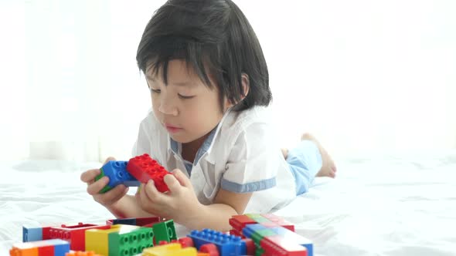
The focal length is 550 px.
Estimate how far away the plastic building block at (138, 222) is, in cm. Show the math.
Endpoints: (106, 223), (163, 221)
True size ~ 9.8 cm
Size in pixels = sqrt((163 - 106)**2 + (223 - 221)**2) = 57 px
Depth = focal length * true size / size in pixels = 550 * 9.8 / 57 = 94.6 cm
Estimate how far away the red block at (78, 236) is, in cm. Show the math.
Endpoints: (48, 235), (110, 226)
True size ~ 9.5 cm
Size in pixels = sqrt((110 - 48)**2 + (235 - 226)**2) = 63 px
Depth = focal length * true size / size in pixels = 550 * 9.5 / 63 = 82.9 cm
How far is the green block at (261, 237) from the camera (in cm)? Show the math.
Endpoints: (255, 244), (271, 230)
True size ~ 3.0 cm
Size in pixels = sqrt((271 - 255)**2 + (244 - 230)**2) = 21 px
Depth = focal length * true size / size in pixels = 550 * 3.0 / 21 = 78.6 cm
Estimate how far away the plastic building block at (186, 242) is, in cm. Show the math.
Endpoints: (177, 241), (193, 241)
True size ~ 2.2 cm
Size in pixels = 193 - 177 = 16 px
Depth = focal length * true size / size in pixels = 550 * 2.2 / 16 = 75.6 cm
